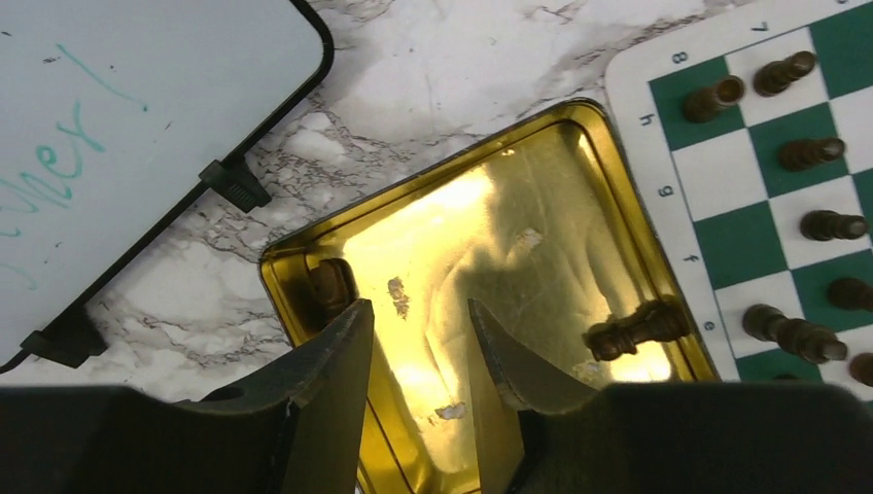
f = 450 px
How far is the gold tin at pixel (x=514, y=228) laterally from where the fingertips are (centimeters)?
right by 4.7
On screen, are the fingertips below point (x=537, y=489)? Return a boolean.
False
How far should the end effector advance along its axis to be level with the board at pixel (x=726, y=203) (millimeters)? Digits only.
79
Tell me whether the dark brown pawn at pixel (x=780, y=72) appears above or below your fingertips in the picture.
Above
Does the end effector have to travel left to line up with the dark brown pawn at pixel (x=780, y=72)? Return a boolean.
False
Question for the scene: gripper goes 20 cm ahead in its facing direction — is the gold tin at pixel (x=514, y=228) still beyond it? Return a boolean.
False
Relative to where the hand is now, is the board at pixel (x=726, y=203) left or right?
right
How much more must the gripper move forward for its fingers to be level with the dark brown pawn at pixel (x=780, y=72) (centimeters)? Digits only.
10.5
